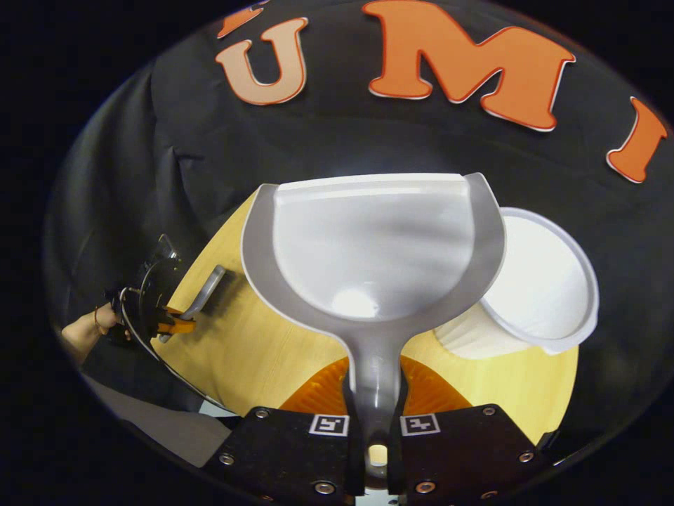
Query: Tell which is farther away: point column 296, row 426 or point column 197, row 167.
Options: point column 197, row 167 | point column 296, row 426
Result: point column 197, row 167
Query: What's the camera depth reading for point column 203, row 184?
Options: 77.1 centimetres | 52.9 centimetres | 112.5 centimetres
Result: 77.1 centimetres
Query: Tell me the distance from the camera to point column 203, row 199.
Options: 83.0 centimetres | 43.7 centimetres | 157.5 centimetres
Result: 83.0 centimetres
Query: Tell me: point column 215, row 206 or point column 500, row 424, which is nearer the camera?
Options: point column 500, row 424 | point column 215, row 206
Result: point column 500, row 424
Query: Please give distance of point column 203, row 199 from point column 197, row 167.
Options: 37.3 centimetres | 81.8 centimetres | 179.5 centimetres | 17.0 centimetres
Result: 17.0 centimetres
Query: Find the distance between point column 494, row 412 and the camera.
Options: 9.6 centimetres | 4.9 centimetres
Result: 4.9 centimetres
